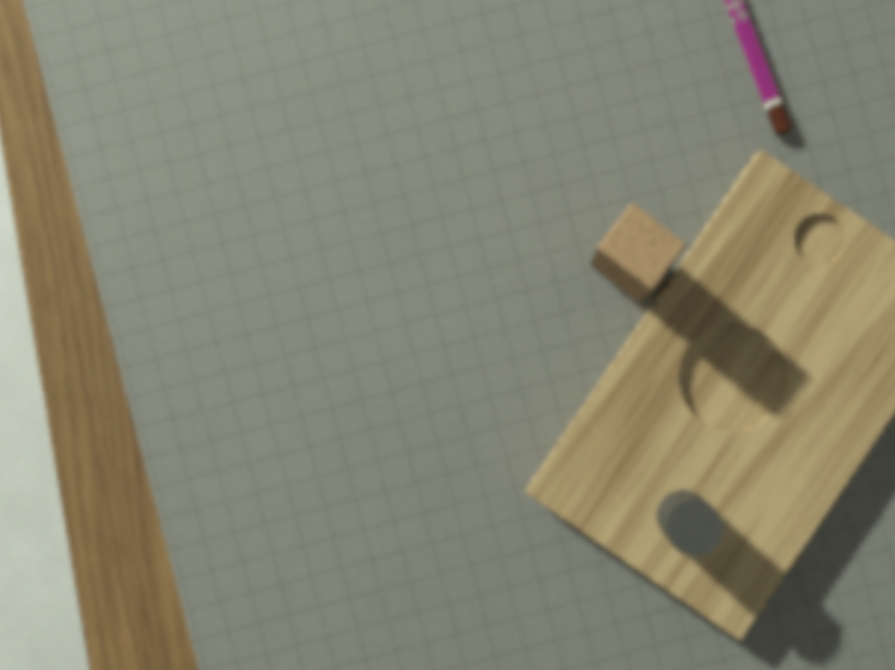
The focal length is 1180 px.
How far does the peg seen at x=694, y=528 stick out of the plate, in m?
0.03
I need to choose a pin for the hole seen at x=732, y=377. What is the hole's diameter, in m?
0.04
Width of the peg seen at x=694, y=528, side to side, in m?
0.02
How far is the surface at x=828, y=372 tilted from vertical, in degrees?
90
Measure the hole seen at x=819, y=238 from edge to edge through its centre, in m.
0.02
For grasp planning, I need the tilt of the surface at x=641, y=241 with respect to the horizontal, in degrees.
0
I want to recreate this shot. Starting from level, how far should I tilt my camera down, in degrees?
85
